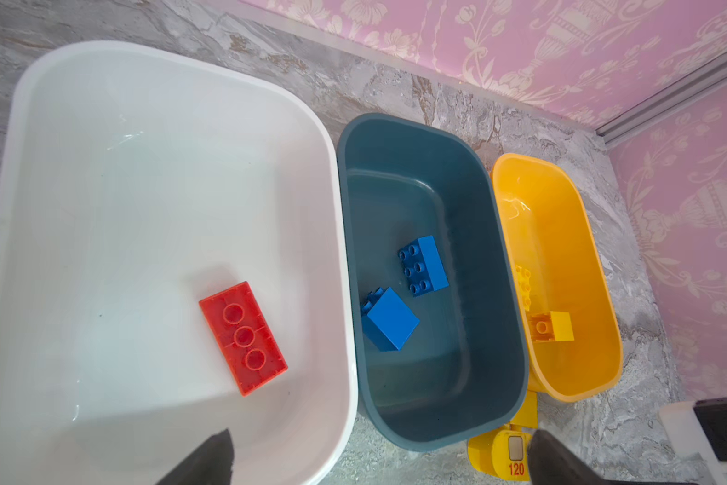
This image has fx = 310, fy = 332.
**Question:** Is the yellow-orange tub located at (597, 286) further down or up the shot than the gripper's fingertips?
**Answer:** up

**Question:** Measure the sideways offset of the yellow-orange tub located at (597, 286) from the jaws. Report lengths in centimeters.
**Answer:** right by 26.3 cm

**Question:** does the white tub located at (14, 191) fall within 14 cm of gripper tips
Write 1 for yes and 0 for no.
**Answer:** 0

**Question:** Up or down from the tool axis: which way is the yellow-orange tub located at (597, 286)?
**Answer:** down

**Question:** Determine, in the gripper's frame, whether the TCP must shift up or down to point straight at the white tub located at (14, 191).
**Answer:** up

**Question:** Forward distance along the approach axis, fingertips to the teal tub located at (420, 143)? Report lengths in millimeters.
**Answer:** about 251 mm

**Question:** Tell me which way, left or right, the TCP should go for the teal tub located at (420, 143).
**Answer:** right

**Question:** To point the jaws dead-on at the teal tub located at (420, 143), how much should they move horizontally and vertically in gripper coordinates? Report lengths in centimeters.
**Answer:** right by 4.1 cm, up by 5.7 cm

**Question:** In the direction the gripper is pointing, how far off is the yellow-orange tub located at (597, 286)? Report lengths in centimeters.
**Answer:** about 25.8 cm

